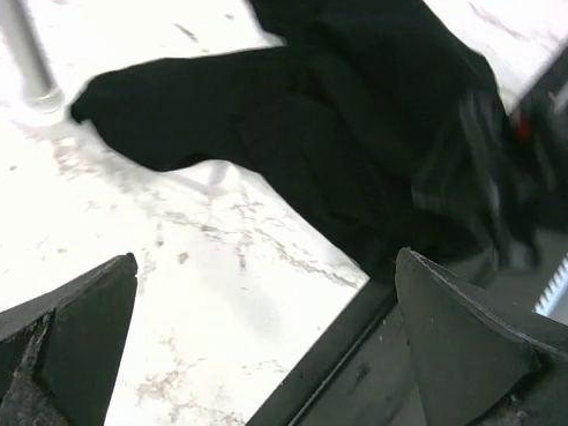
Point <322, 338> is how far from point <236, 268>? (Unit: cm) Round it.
As the crow flies, point <236, 268> to point <322, 338> is 10 centimeters.
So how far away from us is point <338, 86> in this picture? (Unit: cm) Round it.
The camera is separated from point <338, 86> by 44 centimeters.
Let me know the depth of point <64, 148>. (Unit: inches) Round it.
The range from the camera to point <64, 148> is 16 inches.
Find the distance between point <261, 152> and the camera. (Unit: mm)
The camera sees point <261, 152> at a depth of 437 millimeters.
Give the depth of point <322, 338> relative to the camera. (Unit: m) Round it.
From the lens, point <322, 338> is about 0.42 meters away.
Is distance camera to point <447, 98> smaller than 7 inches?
no
